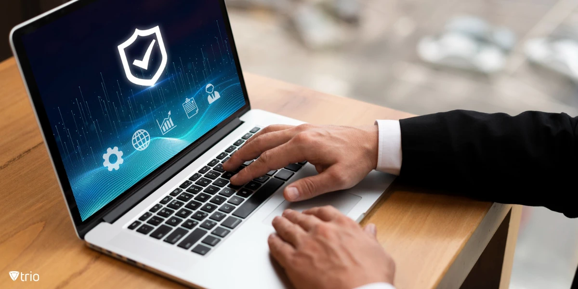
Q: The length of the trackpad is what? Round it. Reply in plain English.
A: Roughly 4 in.
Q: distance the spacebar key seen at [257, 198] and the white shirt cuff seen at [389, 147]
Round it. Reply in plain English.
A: Approximately 6 in.
